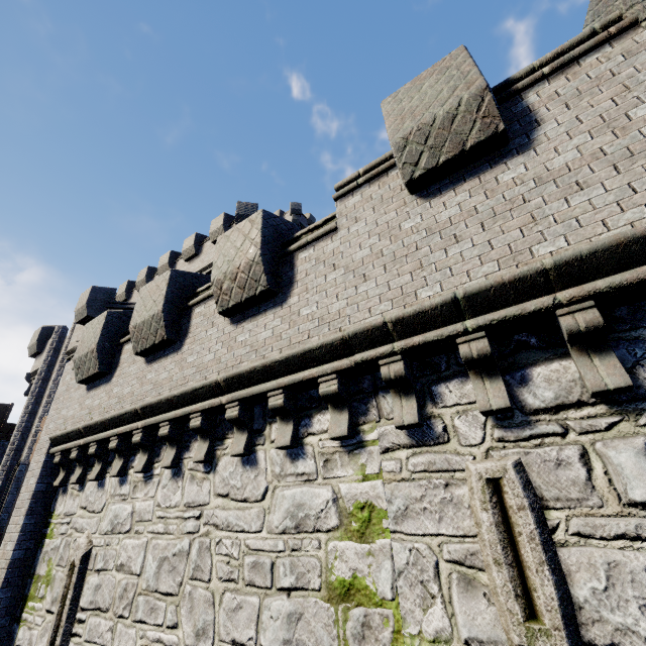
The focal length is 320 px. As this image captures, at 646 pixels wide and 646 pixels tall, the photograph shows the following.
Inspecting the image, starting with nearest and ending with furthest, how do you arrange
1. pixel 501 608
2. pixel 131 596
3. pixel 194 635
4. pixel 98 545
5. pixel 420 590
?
pixel 501 608
pixel 420 590
pixel 194 635
pixel 131 596
pixel 98 545

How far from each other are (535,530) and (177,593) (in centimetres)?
547

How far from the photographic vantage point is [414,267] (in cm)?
434

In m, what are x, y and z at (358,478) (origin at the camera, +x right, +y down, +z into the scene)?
(0.47, 2.04, 4.23)

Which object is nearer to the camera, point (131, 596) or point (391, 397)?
point (391, 397)

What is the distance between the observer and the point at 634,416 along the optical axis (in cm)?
296

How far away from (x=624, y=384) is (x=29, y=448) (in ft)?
71.3

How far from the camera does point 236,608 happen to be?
14.9 ft

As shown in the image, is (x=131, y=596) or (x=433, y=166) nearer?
(x=433, y=166)

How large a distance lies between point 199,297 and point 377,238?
437cm

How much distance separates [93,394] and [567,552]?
406 inches

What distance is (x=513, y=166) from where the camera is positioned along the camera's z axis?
407cm

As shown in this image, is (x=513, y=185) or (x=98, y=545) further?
(x=98, y=545)

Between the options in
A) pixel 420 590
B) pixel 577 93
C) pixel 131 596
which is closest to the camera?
pixel 420 590

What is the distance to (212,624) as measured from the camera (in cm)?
466

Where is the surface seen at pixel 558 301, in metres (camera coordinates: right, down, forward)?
(2.40, -0.22, 3.28)

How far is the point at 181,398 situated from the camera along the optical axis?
6387mm

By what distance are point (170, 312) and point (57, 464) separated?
590cm

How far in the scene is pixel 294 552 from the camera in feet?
14.3

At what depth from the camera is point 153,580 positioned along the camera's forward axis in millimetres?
5625

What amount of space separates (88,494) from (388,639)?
7956 mm

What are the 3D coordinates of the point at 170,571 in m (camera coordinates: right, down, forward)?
(-2.60, 4.23, 5.49)

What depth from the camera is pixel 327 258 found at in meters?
5.45
